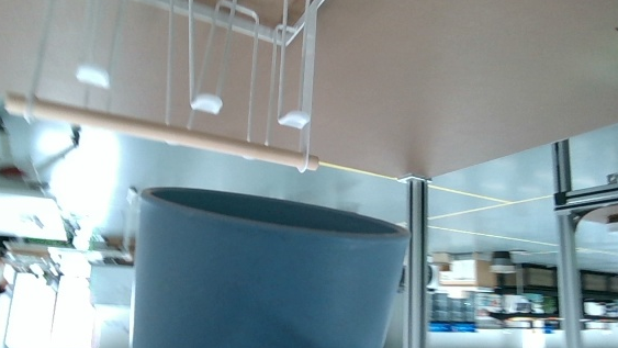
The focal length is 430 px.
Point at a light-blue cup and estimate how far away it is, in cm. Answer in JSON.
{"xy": [260, 332], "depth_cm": 9.4}
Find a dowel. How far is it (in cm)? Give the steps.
Pixel: (157, 128)
Edge pixels: (3, 101), (318, 164)
Span in pixels = √((318 − 3)² + (164 − 101)²) = 321 px
Real span ≈ 25.2 cm
Depth = focal length × real span / span in pixels = 430 × 25.2 / 321 = 33.8 cm
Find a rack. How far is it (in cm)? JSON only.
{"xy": [201, 57], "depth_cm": 53.4}
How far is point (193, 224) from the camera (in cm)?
9.2
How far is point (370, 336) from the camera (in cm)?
10.6
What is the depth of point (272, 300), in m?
0.09
